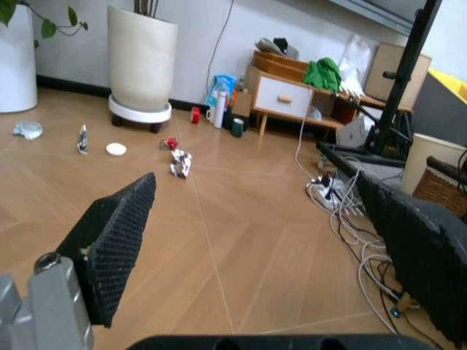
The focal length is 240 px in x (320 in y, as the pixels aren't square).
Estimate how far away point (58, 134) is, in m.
1.218
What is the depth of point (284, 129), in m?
2.283
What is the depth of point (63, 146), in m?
1.138
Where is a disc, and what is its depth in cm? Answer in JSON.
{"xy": [115, 149], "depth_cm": 120.4}
